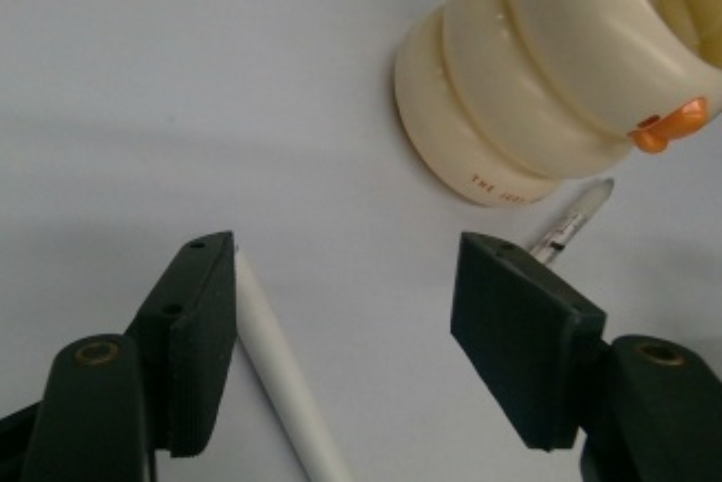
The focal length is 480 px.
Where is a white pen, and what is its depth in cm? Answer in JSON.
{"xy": [288, 388], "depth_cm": 15.2}
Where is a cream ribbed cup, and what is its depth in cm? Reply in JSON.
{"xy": [561, 89], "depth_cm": 16.2}
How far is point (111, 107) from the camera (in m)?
0.154
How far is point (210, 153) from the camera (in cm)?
16.7
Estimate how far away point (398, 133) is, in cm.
21.6
